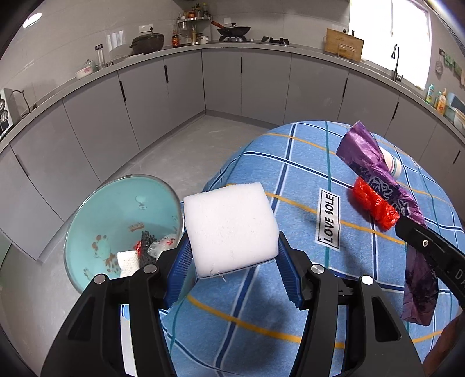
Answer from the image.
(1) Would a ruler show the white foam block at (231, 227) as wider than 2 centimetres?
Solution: yes
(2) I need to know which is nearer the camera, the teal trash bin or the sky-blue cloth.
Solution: the sky-blue cloth
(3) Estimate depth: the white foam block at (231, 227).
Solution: 10.5 centimetres
